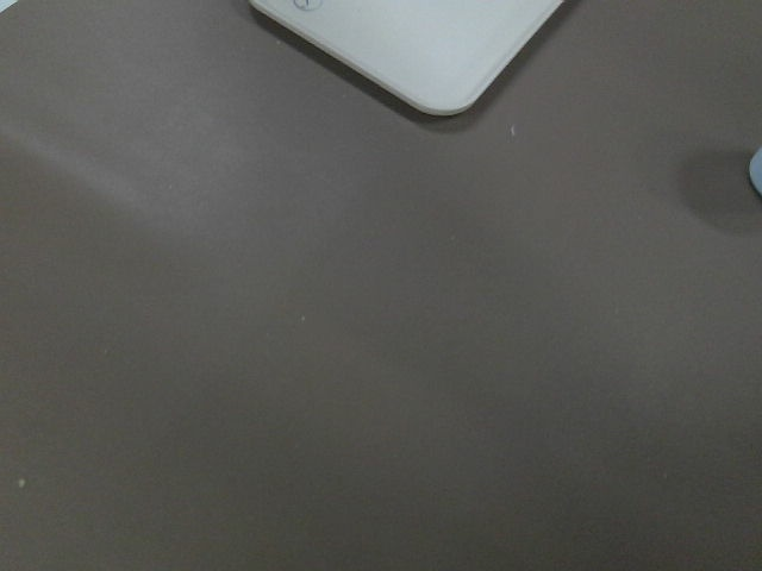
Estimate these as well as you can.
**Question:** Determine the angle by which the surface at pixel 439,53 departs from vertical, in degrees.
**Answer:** approximately 89°

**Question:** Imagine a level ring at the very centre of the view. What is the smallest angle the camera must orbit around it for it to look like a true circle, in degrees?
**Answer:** approximately 25°

